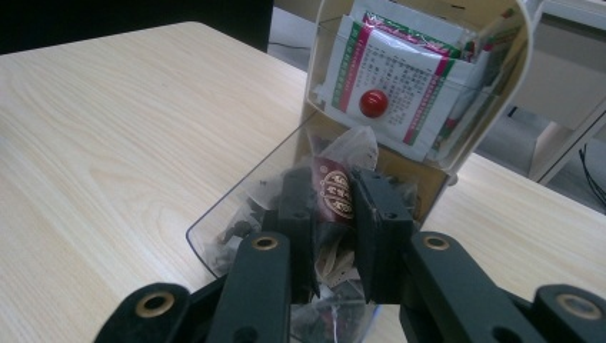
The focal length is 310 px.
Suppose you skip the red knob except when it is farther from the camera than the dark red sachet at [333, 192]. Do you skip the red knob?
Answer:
no
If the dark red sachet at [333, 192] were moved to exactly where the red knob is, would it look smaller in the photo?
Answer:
yes
